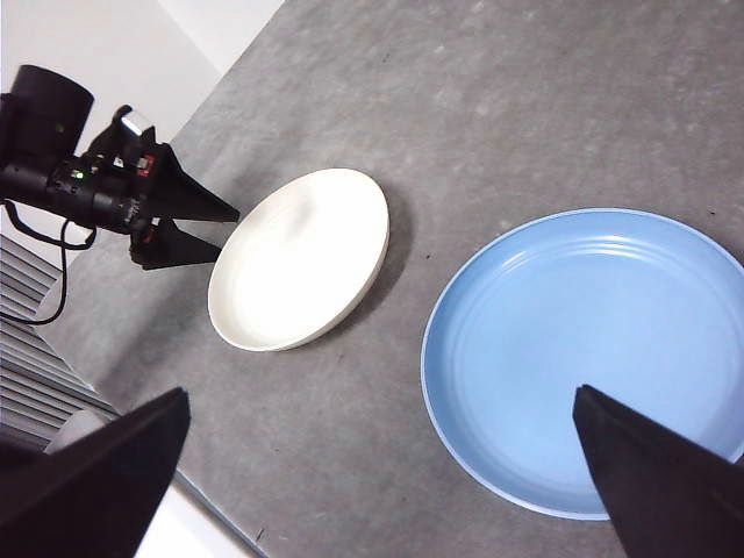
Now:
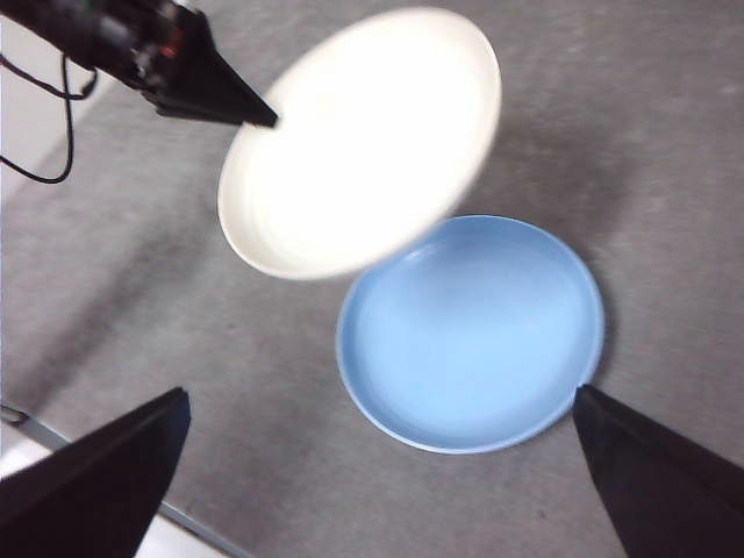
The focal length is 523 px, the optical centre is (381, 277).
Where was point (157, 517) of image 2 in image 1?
[226, 541]
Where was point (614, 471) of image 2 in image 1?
on the gripper
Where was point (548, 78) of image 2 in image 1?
[695, 37]
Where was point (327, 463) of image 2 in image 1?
[405, 503]
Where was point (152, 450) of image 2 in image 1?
on the gripper
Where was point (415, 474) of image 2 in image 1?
[511, 533]
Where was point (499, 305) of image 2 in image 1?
[627, 323]
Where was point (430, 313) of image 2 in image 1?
[536, 329]
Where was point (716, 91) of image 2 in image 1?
out of view
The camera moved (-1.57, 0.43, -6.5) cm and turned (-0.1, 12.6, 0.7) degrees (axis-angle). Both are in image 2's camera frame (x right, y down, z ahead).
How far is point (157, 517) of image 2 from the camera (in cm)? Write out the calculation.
Same point in image 1: (226, 541)
Lens distortion: small
Corrected for the turn = (226, 541) rotated by (0.1, -12.6, -0.7) degrees = (94, 568)
Shift in x = 94 - 157 = -63 px
Pixels from centre = 94 - 381 = -287 px
Depth = (focal length * move right - pixels from centre * move ahead) / shift = (523 * (-1.57) - (-287) * (-6.5)) / (-63) = (-821.11 - 1865.5) / (-63) = -2686.61 / (-63) = 42.6 cm
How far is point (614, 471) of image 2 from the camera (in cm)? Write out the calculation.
Same point in image 1: it moves with the camera, so can't triangulate
Depth by eye ~ 10.4 cm
